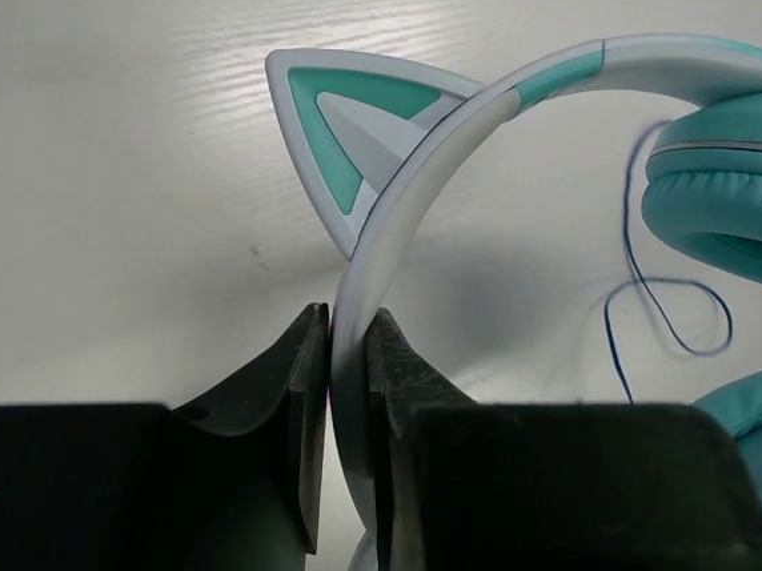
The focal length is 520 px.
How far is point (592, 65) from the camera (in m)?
0.122
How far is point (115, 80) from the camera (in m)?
0.221
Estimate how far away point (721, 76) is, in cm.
12.7
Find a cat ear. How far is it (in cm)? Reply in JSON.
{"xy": [355, 111], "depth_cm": 12.3}
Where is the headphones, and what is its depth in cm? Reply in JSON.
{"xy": [379, 128], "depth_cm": 12.3}
